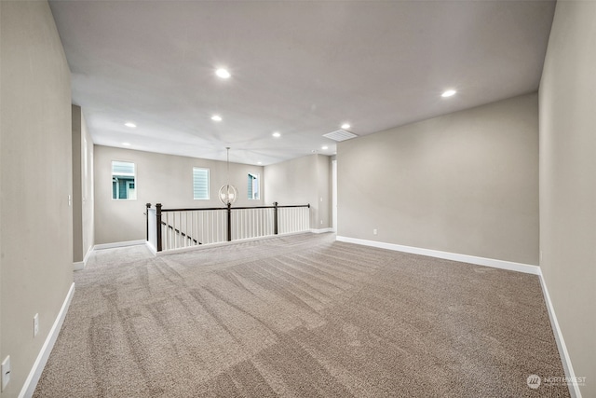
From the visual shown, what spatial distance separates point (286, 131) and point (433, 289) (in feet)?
13.2

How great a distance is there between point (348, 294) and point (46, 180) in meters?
3.06

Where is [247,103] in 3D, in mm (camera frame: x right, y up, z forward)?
(-826, 1547, 3449)

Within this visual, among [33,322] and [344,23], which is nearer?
[33,322]

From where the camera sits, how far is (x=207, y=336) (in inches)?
70.7

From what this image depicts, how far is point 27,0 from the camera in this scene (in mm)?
1354

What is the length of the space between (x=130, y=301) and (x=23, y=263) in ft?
4.70

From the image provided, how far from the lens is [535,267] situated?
315 cm

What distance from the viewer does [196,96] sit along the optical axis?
318cm

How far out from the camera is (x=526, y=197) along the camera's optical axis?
127 inches

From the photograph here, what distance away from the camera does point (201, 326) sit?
1.95m

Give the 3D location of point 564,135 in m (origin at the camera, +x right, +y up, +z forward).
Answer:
(2.04, 0.48, 1.62)

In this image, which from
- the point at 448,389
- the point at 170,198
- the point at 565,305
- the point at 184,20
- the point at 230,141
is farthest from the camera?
the point at 170,198

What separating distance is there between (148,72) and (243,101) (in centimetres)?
123

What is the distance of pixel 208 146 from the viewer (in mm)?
6125

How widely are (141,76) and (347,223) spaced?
4.99 m

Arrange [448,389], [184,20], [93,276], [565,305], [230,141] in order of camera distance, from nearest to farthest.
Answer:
[448,389], [565,305], [184,20], [93,276], [230,141]

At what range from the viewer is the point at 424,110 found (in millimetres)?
3785

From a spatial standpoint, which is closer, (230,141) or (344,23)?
(344,23)

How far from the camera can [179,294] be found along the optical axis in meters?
2.64

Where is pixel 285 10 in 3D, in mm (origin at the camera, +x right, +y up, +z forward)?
(-105, 1570, 1768)

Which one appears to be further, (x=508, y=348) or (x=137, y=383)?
(x=508, y=348)

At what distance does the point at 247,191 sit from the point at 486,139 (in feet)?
25.7
